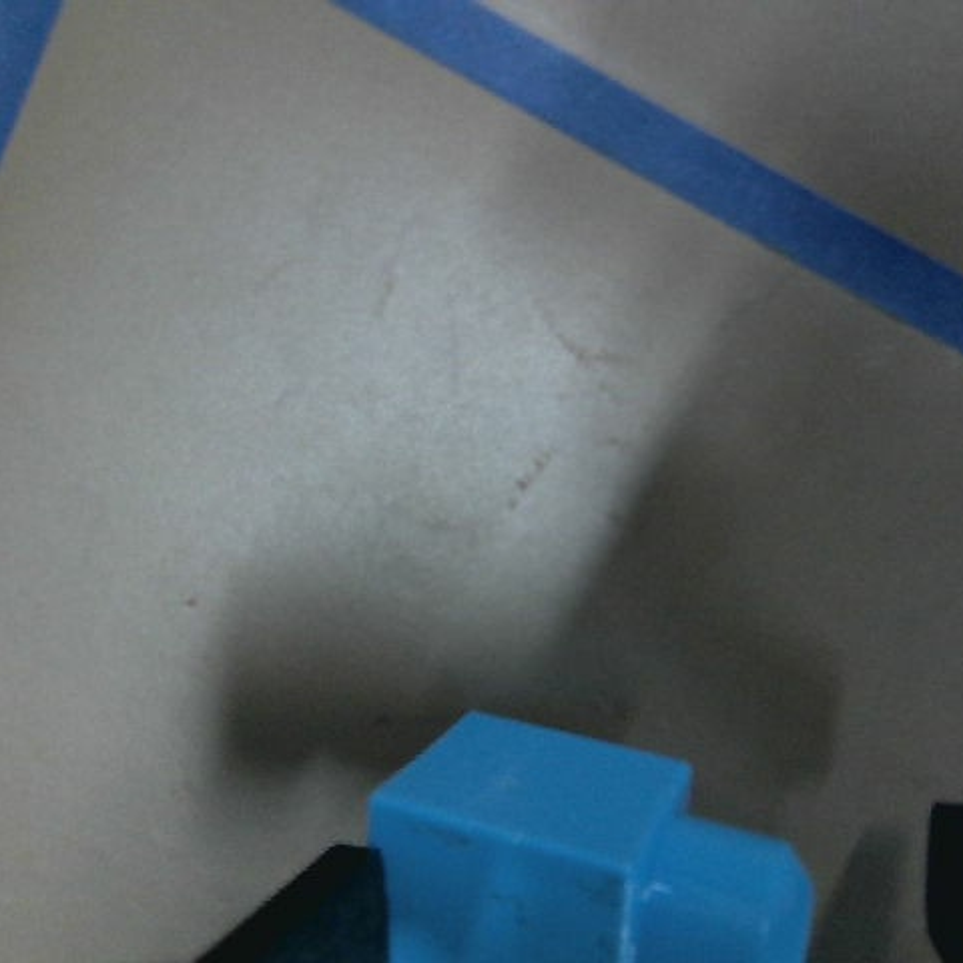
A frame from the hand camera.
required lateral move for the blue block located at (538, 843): Left
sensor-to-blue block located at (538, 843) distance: 11.3 centimetres
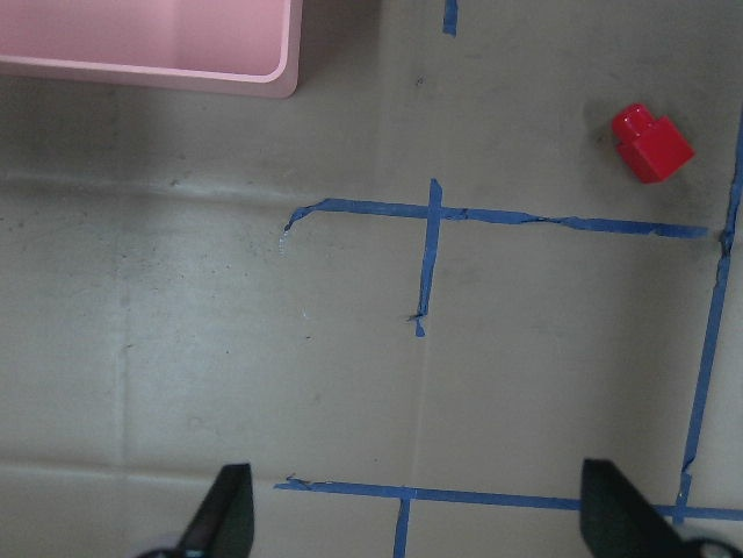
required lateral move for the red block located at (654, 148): Right
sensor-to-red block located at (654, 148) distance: 39.4 centimetres
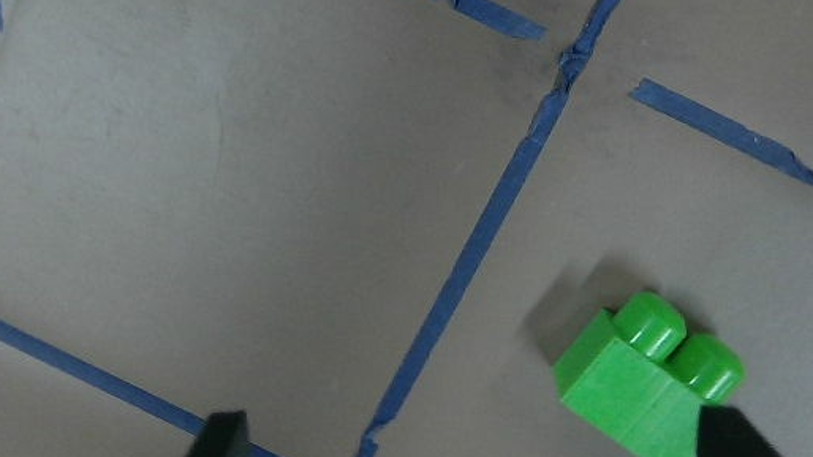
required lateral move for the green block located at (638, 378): Right
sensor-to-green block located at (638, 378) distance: 30.7 centimetres
